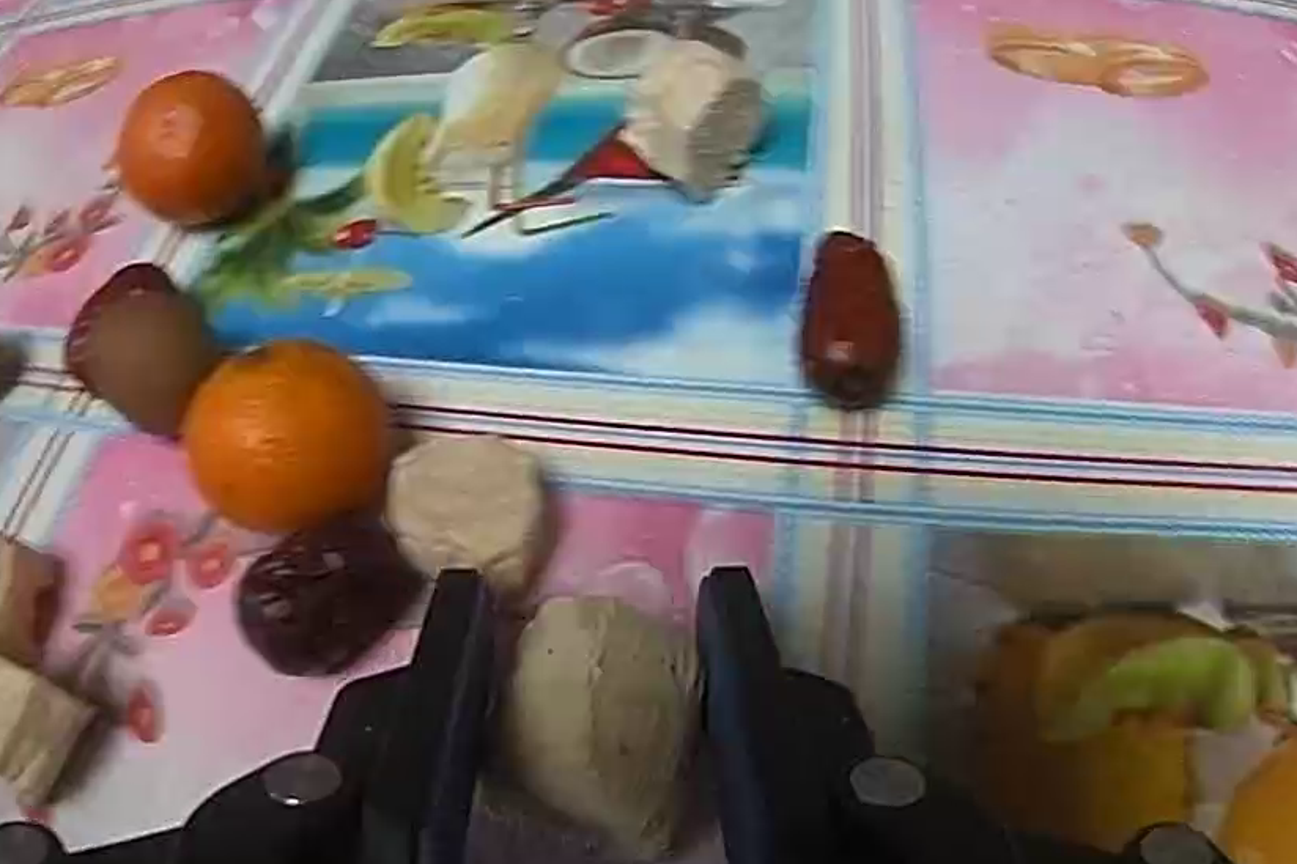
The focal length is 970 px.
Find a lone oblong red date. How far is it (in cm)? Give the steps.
Pixel: (847, 317)
Edge pixels: (798, 321), (902, 321)
Size in the image = 902 - 798 = 104 px
Physical size: about 1.6 cm
Distance = focal length * physical size / size in the image = 970 * 1.6 / 104 = 14.9 cm
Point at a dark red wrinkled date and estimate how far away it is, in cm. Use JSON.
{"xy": [325, 597], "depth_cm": 12.7}
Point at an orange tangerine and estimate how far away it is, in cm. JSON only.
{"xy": [285, 432], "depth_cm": 13.2}
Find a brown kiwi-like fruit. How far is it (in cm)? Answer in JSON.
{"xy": [147, 348], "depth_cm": 15.2}
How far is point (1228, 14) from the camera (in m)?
0.20
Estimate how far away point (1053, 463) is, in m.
0.14
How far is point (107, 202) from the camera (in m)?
0.22
